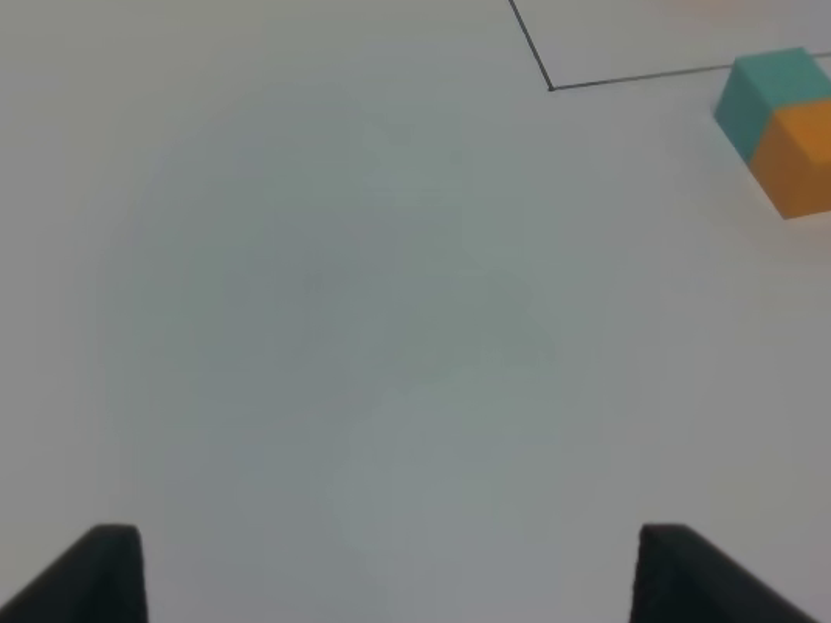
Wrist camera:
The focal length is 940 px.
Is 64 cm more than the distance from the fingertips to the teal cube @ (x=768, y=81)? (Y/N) Y
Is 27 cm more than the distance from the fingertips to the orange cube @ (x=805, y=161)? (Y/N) N
